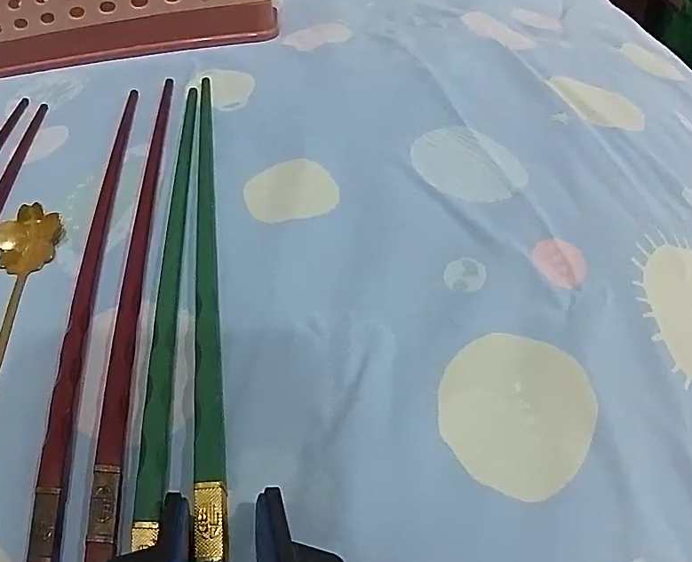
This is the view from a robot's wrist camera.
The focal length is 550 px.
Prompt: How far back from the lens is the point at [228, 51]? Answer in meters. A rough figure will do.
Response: 0.28 meters from the camera.

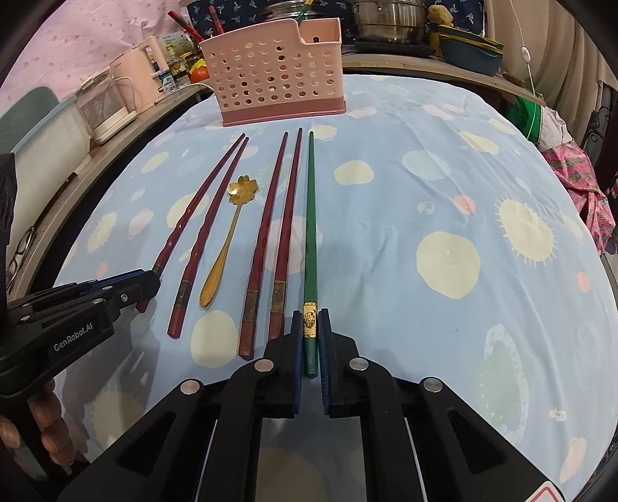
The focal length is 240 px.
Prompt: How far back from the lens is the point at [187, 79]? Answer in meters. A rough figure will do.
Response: 0.66 meters from the camera.

